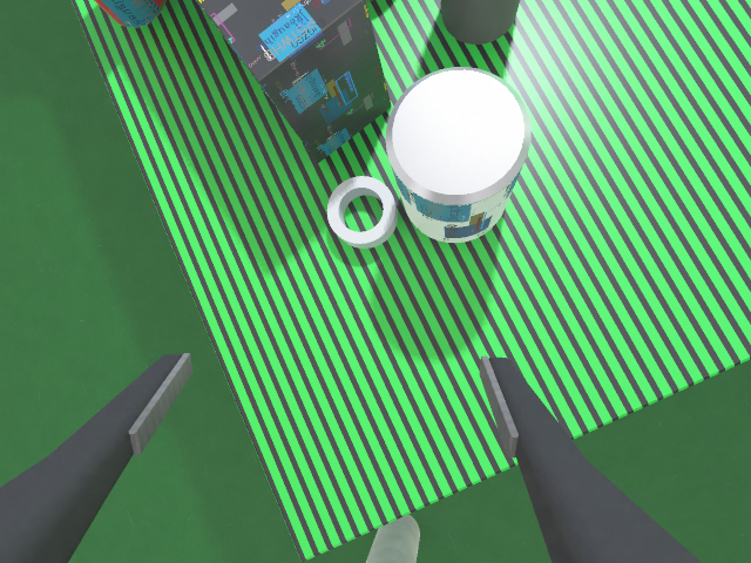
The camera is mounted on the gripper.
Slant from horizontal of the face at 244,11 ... 0 deg
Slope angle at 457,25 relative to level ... 88 deg
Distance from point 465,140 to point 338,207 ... 12.5 centimeters
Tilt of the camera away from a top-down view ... 11 deg
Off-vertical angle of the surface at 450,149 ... 90 deg
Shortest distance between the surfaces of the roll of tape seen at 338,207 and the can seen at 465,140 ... 0.5 centimeters
